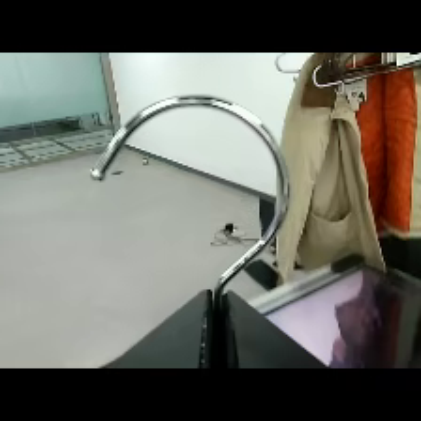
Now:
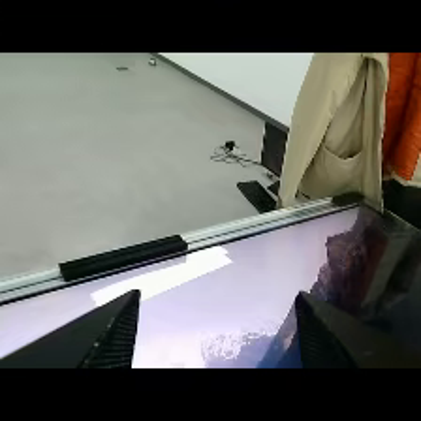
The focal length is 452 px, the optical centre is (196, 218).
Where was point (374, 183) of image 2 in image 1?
[371, 241]
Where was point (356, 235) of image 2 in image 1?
[365, 300]
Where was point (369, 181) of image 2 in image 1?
[367, 240]
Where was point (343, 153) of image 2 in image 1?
[333, 216]
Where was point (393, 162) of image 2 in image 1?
[387, 217]
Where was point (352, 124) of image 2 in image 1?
[336, 187]
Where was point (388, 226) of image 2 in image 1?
[396, 284]
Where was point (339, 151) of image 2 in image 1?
[329, 215]
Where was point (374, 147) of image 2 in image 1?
[363, 205]
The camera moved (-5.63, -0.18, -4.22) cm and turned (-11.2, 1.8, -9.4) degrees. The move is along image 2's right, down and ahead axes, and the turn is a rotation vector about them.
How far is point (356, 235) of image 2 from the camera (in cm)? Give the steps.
Same point in image 1: (365, 300)
Lens distortion: small
With the camera's turn undone = (365, 300) rotated by (11.2, -1.8, 9.4) degrees = (338, 235)
Shift in x = 338 - 356 = -18 px
Pixels from centre = 338 - 196 = 142 px
Depth = (focal length * move right - pixels from centre * move ahead) / shift = (452 * (-5.63) - 142 * (-4.22)) / (-18) = (-2544.76 - (-599.24)) / (-18) = -1945.52 / (-18) = 108.1 cm
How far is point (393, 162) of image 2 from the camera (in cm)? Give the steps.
Same point in image 1: (387, 217)
Lens distortion: small
With the camera's turn undone = (387, 217) rotated by (11.2, -1.8, 9.4) degrees = (378, 159)
Shift in x = 378 - 393 = -15 px
Pixels from centre = 378 - 196 = 182 px
Depth = (focal length * move right - pixels from centre * move ahead) / shift = (452 * (-5.63) - 182 * (-4.22)) / (-15) = (-2544.76 - (-768.04)) / (-15) = -1776.72 / (-15) = 118.4 cm
